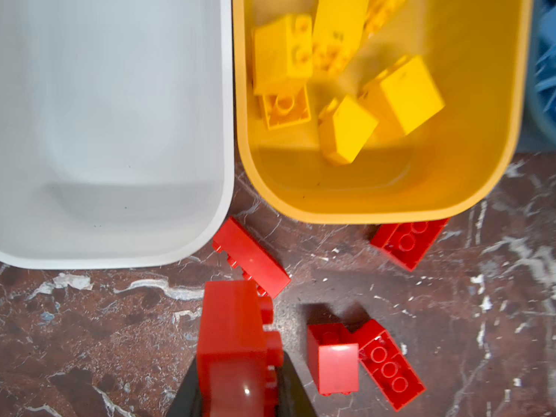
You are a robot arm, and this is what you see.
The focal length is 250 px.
Question: If the camera panned left, would the yellow tub at pixel column 418, row 180's distance from the centre of the view grow? Return JSON.
Answer: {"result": "yes"}

Question: If the column index for the yellow brick at pixel column 346, row 126 were accidentally copied from the red lego at pixel column 246, row 253, would it be too small or too large, with columns numbered left to right? Return JSON.
Answer: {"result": "too small"}

